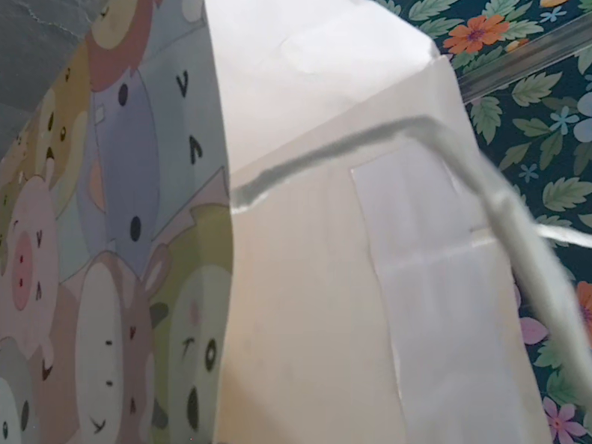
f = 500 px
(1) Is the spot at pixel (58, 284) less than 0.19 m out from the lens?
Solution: yes
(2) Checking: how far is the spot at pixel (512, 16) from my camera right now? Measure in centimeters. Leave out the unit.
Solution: 77.3
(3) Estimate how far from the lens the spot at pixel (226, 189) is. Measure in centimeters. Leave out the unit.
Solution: 8.9
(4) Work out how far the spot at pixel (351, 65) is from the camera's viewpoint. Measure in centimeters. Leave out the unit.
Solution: 18.7
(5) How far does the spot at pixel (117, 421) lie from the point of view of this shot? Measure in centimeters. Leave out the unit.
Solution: 10.9
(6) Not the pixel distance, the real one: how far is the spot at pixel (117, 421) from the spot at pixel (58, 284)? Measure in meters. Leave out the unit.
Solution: 0.053
